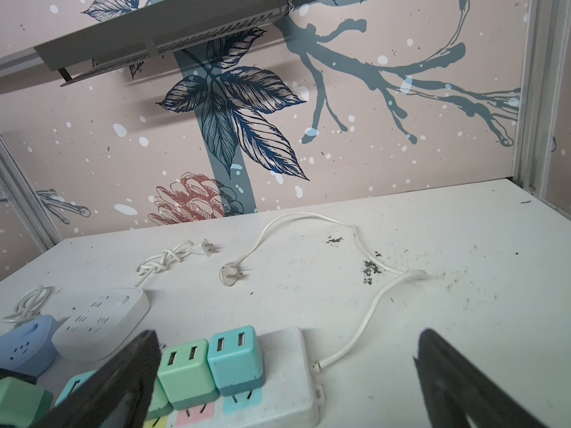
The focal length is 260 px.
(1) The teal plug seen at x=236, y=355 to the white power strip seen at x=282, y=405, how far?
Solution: 5.5 centimeters
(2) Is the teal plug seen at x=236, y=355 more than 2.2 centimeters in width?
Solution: yes
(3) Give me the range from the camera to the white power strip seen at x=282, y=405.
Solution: 21.6 centimeters
